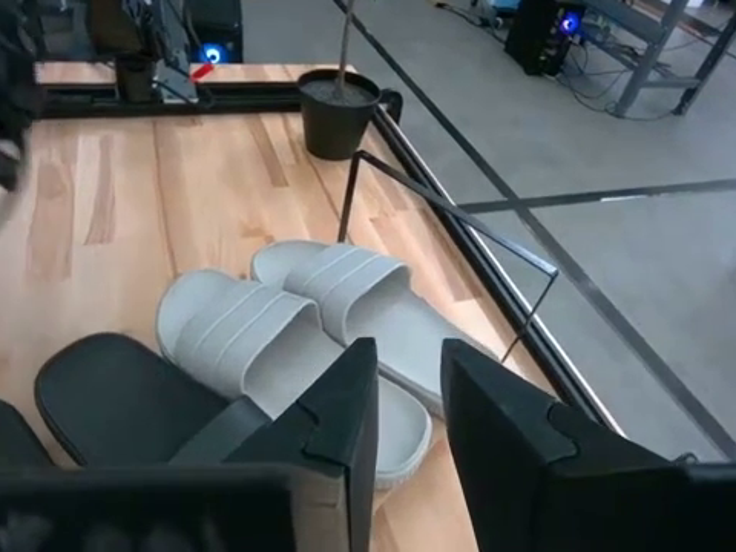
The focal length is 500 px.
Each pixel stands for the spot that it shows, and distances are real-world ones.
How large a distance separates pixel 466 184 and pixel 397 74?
1.14 meters

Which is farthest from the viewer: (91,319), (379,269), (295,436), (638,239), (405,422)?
(638,239)

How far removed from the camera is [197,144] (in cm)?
72.3

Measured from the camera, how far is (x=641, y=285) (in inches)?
78.97

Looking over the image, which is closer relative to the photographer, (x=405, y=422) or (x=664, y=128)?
(x=405, y=422)

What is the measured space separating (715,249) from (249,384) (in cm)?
255.7

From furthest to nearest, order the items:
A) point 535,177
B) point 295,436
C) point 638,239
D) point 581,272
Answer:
1. point 535,177
2. point 638,239
3. point 581,272
4. point 295,436

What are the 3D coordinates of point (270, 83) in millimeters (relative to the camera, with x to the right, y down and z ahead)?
(-167, -330, 855)

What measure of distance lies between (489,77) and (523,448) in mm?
3529

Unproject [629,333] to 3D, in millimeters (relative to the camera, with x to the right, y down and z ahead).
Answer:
(952, 209, 1805)

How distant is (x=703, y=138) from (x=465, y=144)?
1.71 meters

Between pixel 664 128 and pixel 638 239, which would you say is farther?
pixel 664 128

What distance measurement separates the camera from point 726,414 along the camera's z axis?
161.2 centimetres

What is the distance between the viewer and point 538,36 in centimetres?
325.6

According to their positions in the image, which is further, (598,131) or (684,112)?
(684,112)

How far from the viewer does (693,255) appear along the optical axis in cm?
220.9

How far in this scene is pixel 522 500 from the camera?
6.4 centimetres

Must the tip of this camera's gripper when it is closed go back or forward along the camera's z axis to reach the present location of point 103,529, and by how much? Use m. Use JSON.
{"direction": "back", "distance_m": 0.073}

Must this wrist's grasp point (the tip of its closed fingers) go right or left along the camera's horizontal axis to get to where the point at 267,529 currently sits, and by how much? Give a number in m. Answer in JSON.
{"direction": "left", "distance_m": 0.019}

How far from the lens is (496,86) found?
3155 millimetres

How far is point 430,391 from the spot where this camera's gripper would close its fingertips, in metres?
0.30

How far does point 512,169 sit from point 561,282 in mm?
770

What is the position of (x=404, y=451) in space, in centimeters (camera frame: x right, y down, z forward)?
(2.6, 12.5, 35.5)

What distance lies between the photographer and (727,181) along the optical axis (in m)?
2.76

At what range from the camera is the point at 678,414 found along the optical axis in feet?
5.19

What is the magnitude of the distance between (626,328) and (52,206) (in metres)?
1.83

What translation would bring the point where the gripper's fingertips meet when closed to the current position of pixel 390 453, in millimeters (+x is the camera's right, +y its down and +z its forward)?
(4, 107, 244)
